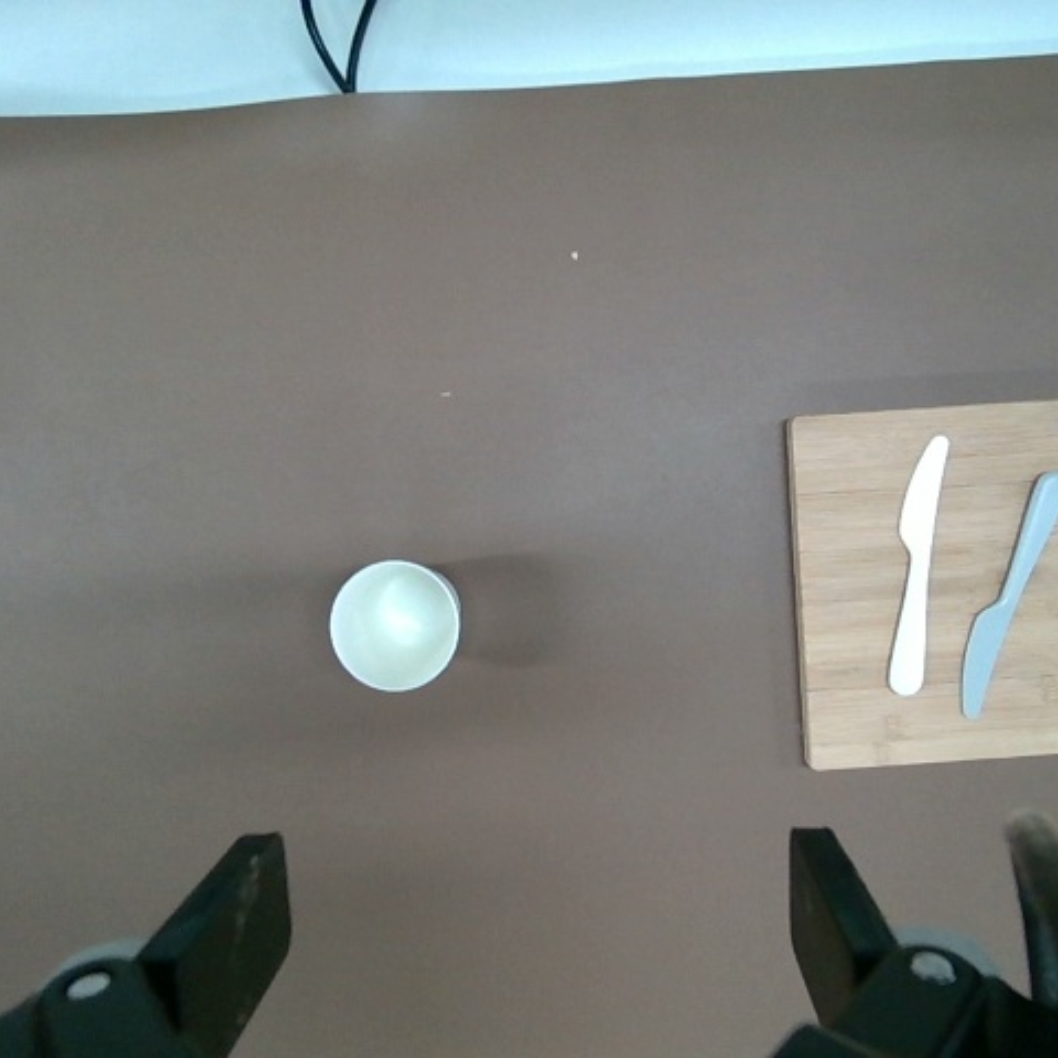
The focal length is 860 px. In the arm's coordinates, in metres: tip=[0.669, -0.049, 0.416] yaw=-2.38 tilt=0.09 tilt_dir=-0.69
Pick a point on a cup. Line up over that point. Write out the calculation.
Cup: pixel (395, 618)
Spot straight below the gripper: (580, 606)
Error right in the image ≈ -0.122 m
Error up in the image ≈ -0.003 m
Image right, in the arm's axes = (cos(yaw), sin(yaw)) = (cos(-2.38), sin(-2.38)) = (-0.724, -0.690)
Image up, in the arm's axes = (-sin(yaw), cos(yaw)) = (0.690, -0.724)
Move = error right · image right + error up · image up = -0.122 · (-0.724, -0.690) + (-0.003) · (0.690, -0.724) = (0.086, 0.086) m
Goal = tip + move = (0.669, -0.049) + (0.086, 0.086) = (0.755, 0.037) m
Length of the move = √(0.086² + 0.086²) = 0.122 m
Lined up before the move (within 0.02 m)? 0.122 ≥ 0.02, so no
